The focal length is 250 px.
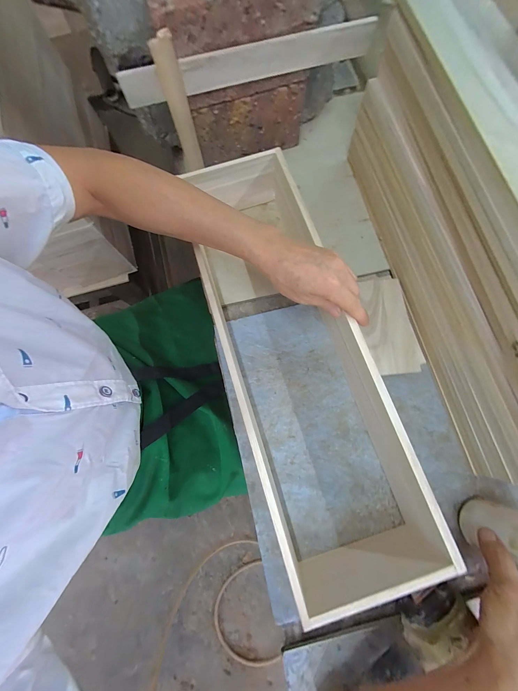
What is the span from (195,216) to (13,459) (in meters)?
0.261

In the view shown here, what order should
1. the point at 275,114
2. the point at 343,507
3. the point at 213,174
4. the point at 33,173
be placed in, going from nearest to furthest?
1. the point at 33,173
2. the point at 343,507
3. the point at 213,174
4. the point at 275,114

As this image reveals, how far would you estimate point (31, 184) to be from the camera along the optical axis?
220 mm

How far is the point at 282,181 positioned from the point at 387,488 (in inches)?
18.13

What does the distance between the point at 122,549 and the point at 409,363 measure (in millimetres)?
1165

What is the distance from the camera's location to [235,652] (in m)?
0.827

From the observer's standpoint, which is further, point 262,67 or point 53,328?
point 262,67

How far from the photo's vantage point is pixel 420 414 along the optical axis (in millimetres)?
360

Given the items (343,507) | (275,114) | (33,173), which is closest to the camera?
(33,173)

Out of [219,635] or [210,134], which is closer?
[210,134]

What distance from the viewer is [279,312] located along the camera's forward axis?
1.331 feet

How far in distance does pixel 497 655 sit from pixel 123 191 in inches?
20.94

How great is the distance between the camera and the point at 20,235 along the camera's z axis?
0.234m

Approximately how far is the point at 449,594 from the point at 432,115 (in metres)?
0.515

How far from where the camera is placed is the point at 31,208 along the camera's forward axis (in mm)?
224

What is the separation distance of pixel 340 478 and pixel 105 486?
0.282 meters

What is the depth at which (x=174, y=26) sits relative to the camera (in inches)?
11.79

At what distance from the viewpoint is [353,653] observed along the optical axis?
29.1cm

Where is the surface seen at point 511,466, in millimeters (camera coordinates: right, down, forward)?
(284, 136, 281)

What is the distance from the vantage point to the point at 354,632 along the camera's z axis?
29.8 cm

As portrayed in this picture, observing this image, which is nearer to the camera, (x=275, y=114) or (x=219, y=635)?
(x=275, y=114)

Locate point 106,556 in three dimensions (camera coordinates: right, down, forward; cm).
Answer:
(-55.8, 76.9, 91.1)

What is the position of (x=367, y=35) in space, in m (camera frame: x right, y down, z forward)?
(0.148, -0.422, 0.339)
